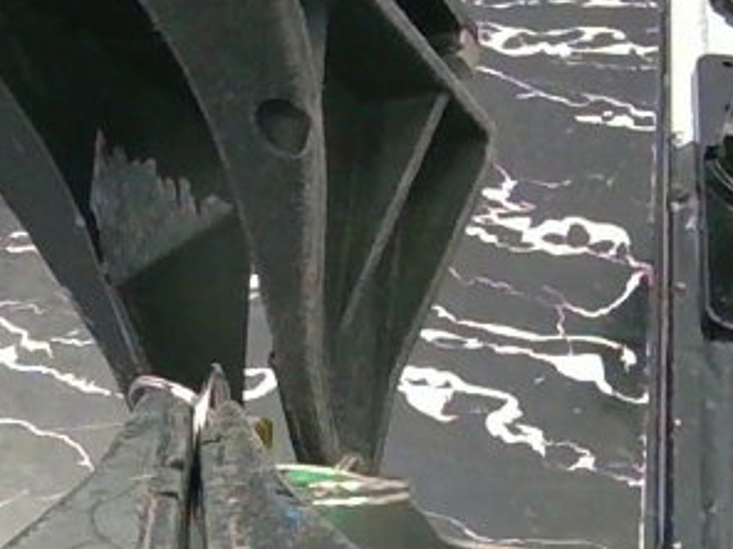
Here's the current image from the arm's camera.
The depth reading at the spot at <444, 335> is 17.1 inches.
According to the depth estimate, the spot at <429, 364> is 16.6 inches from the camera.
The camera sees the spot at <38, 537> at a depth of 3.5 inches.
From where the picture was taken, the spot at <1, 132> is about 6.6 inches away.
